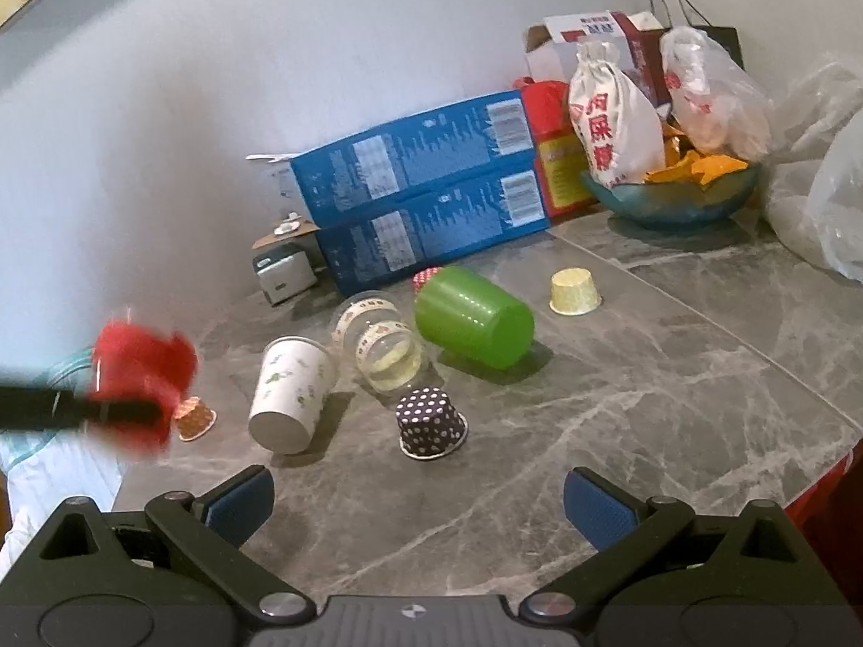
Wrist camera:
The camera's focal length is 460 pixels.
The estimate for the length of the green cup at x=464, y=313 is 3.9 in.
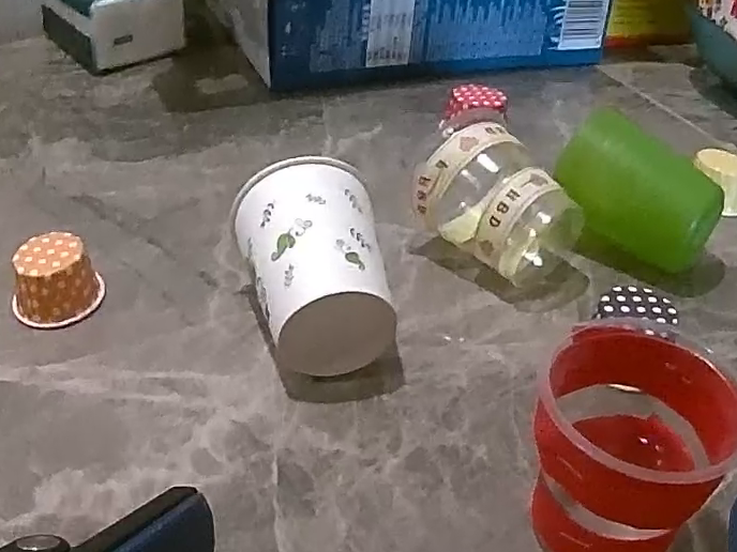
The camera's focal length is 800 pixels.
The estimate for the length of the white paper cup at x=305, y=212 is 4.0 in.
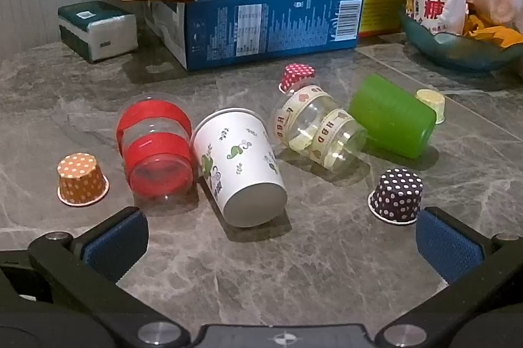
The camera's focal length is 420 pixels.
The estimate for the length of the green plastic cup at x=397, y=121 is 3.4 in.
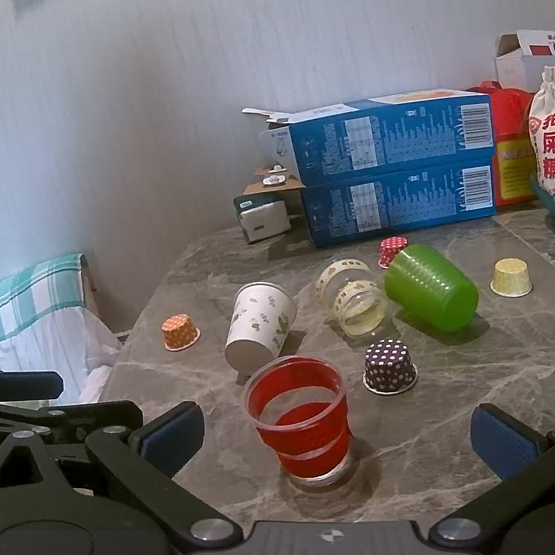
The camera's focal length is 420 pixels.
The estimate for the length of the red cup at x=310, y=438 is 3.5 in.
